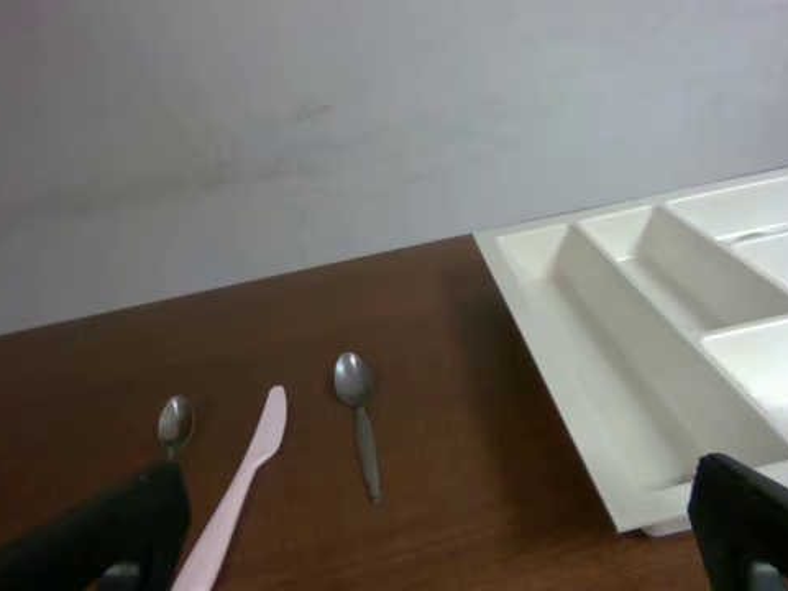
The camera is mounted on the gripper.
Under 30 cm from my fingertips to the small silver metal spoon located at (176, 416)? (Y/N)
N
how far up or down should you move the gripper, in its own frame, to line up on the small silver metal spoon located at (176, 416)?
down by 18.5 cm
